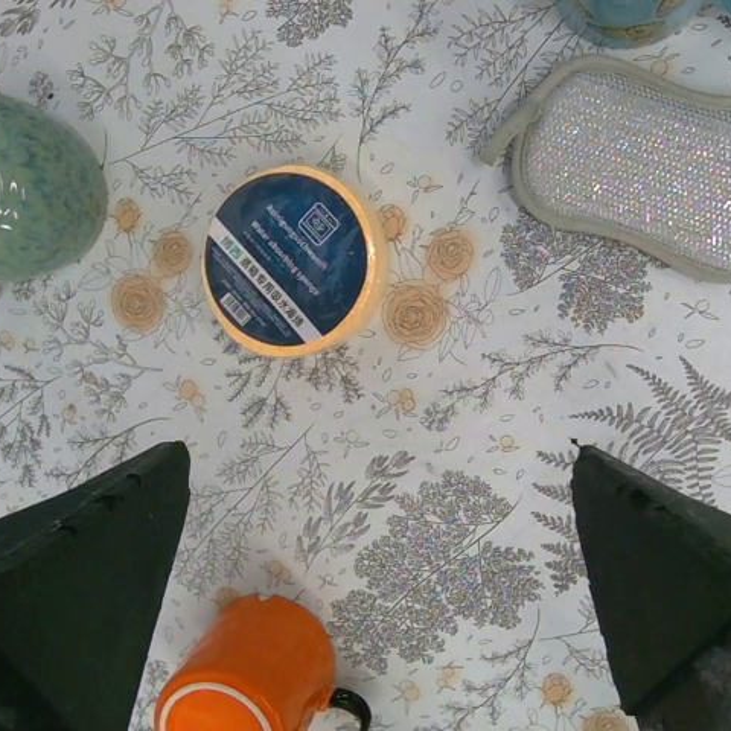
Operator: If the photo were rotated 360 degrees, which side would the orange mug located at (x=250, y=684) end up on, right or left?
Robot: left
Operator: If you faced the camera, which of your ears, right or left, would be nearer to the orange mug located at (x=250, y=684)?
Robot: right
